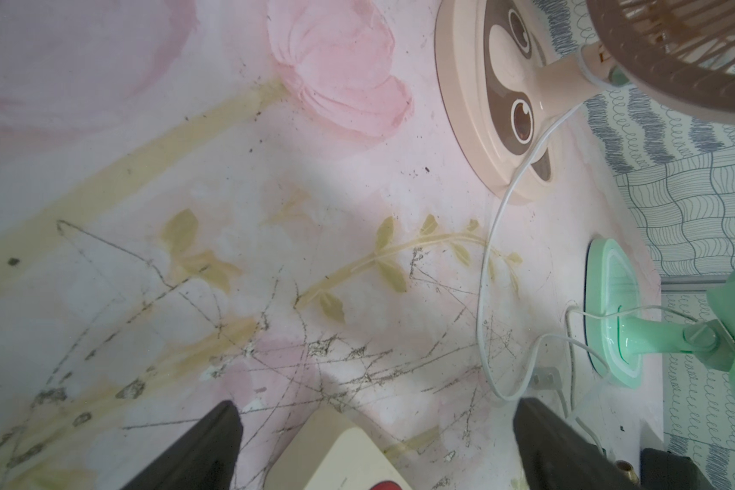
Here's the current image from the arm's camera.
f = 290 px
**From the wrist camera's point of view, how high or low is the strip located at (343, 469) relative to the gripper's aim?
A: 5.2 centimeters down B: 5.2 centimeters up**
A

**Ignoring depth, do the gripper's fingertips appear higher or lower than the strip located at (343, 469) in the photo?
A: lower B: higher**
B

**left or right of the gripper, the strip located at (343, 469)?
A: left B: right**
A

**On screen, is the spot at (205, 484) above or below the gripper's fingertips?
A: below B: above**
A

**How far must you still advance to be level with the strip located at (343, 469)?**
1.2 centimeters

